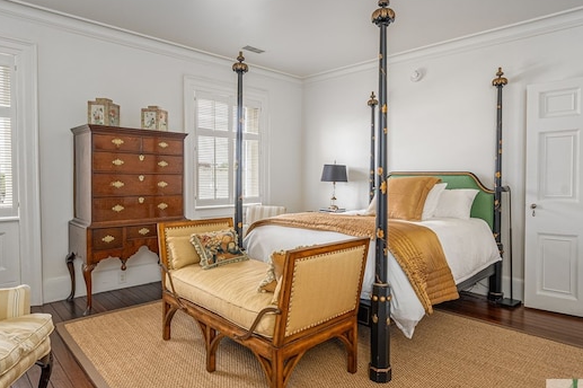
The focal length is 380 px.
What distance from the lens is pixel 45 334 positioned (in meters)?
2.01

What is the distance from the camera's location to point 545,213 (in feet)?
11.6

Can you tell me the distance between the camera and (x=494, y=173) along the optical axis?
12.9 feet

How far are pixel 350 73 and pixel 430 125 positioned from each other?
149 centimetres

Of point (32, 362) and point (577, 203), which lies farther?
point (577, 203)

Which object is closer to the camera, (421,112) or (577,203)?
(577,203)

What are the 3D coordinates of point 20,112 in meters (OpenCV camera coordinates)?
(-2.52, -0.76, 3.62)

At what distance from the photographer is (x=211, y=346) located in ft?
7.91

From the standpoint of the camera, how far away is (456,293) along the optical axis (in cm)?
283

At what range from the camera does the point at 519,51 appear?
381 cm

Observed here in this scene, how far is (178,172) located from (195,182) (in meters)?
0.68

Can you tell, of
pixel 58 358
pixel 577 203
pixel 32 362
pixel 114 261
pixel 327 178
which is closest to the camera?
pixel 32 362

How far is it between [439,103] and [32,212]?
4.42m

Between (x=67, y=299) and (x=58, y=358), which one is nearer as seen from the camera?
(x=58, y=358)

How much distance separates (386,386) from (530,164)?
2.62 meters

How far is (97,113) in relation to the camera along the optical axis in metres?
3.73

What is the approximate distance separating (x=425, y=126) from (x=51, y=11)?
4.10 meters

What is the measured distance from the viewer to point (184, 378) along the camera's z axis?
2374 millimetres

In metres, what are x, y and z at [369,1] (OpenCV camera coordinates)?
(0.68, -1.68, 3.30)

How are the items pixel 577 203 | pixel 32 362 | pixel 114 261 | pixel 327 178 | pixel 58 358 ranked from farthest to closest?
1. pixel 327 178
2. pixel 114 261
3. pixel 577 203
4. pixel 58 358
5. pixel 32 362

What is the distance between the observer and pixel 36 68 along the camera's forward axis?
368 centimetres

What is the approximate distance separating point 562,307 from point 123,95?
4.87 m

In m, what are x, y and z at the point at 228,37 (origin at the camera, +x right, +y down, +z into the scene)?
(-0.70, -1.73, 4.23)
